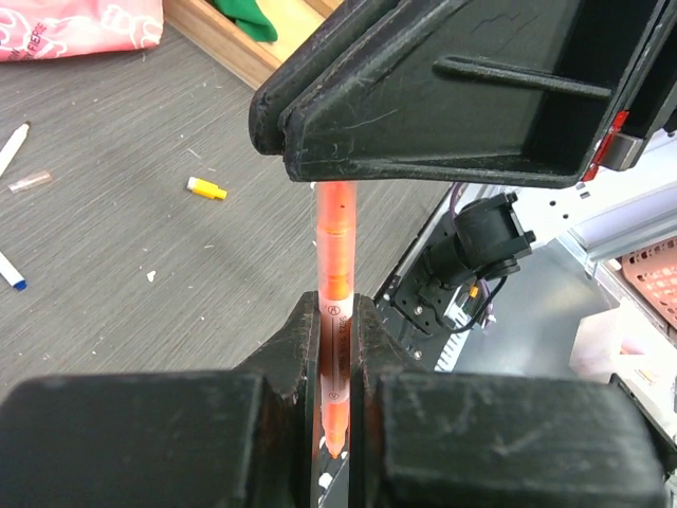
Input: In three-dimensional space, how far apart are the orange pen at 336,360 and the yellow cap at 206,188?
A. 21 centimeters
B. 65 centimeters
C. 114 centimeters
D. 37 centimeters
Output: D
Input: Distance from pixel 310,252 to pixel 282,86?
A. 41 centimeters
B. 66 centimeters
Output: A
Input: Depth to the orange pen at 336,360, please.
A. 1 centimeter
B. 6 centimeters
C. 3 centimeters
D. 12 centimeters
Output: D
